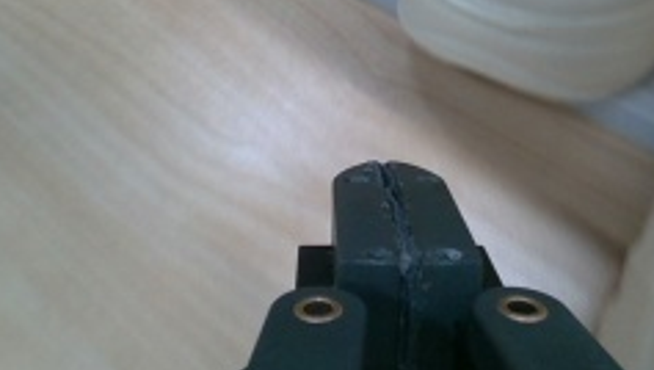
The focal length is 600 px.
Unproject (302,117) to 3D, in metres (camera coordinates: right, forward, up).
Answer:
(-0.008, 0.200, 0.023)

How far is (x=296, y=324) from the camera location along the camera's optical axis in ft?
0.228

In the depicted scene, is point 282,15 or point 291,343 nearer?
point 291,343

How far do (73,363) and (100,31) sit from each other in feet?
0.406

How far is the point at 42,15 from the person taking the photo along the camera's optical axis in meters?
0.236

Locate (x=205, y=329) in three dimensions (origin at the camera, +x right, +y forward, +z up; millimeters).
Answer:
(-34, 172, -41)

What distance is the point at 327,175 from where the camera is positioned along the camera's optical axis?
0.620 ft

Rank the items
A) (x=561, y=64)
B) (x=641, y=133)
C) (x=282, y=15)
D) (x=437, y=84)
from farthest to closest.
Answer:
(x=282, y=15), (x=437, y=84), (x=641, y=133), (x=561, y=64)

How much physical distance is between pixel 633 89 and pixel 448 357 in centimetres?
13.1

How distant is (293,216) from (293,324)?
115mm

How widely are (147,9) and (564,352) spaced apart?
0.209 metres

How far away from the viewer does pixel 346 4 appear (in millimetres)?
220

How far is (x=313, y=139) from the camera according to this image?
0.642ft

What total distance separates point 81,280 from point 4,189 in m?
0.047

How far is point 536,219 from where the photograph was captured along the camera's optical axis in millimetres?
174

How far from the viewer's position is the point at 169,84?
213mm

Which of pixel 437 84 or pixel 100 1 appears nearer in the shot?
pixel 437 84

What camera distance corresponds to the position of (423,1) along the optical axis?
6.36 inches

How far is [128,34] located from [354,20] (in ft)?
0.280

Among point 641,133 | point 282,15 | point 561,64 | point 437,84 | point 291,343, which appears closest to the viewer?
point 291,343

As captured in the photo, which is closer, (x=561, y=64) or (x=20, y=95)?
(x=561, y=64)

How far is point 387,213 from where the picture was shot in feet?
0.297

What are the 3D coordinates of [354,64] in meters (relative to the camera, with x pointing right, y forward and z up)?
(0.010, 0.207, 0.041)
